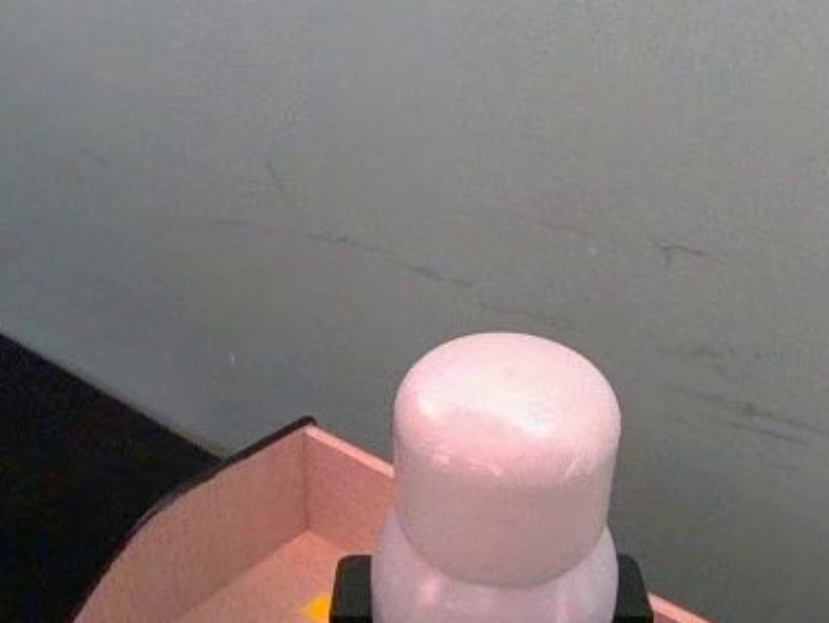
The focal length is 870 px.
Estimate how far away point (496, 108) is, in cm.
36.7
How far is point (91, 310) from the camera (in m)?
0.635
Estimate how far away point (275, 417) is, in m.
0.540
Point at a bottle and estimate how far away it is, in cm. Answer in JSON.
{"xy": [492, 558], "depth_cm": 12.4}
